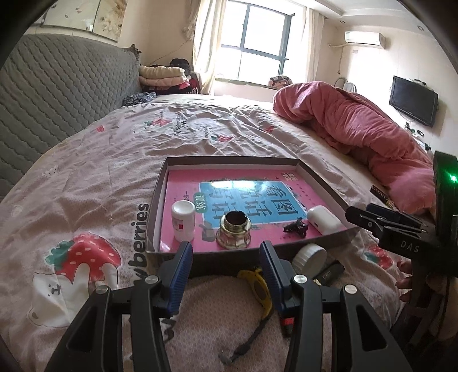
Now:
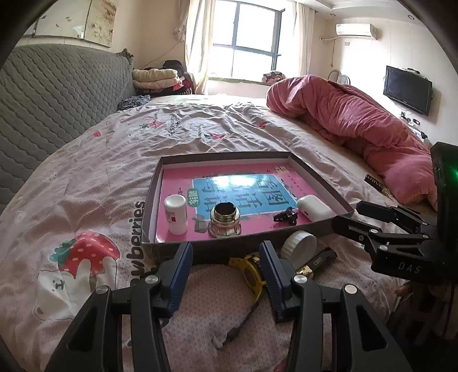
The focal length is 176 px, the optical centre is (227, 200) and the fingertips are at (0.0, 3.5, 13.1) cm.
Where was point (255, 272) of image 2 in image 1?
[265, 286]
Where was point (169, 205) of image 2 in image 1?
[177, 212]
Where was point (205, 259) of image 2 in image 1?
[214, 270]
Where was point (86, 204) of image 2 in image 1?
[85, 203]
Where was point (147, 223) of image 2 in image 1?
[151, 229]
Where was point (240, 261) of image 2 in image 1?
[250, 273]
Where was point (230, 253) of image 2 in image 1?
[239, 264]
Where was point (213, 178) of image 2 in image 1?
[220, 183]
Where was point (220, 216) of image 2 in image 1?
[231, 226]
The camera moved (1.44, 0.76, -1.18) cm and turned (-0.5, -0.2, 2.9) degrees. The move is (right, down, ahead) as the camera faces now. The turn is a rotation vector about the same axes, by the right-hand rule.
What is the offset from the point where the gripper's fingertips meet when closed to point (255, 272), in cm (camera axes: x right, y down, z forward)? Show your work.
Same point in image 1: (265, 286)
Lens distortion: too large to triangulate
Depth ≈ 16.4 cm
Right of the camera ≈ 2.7 cm
Down from the camera ≈ 7.2 cm
From the fingertips = (right, down, depth) - fingertips = (2.7, 7.2, 16.4) - (0.0, 3.5, 13.1) = (2.7, 3.7, 3.3) cm
Between the fingers? no
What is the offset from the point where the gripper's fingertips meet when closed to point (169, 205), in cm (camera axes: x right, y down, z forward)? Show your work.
Same point in image 1: (177, 212)
Lens distortion: small
Corrected for the turn = (177, 212) rotated by (0.5, 0.2, -2.9) degrees = (178, 213)
Shift in x = 178 - 169 = 9 px, too small to triangulate
Depth ≈ 19.1 cm
Right of the camera ≈ -6.6 cm
Down from the camera ≈ 0.6 cm
From the fingertips = (right, down, depth) - fingertips = (-6.6, 0.6, 19.1) - (0.0, 3.5, 13.1) = (-6.6, -2.9, 6.0) cm
Between the fingers? no
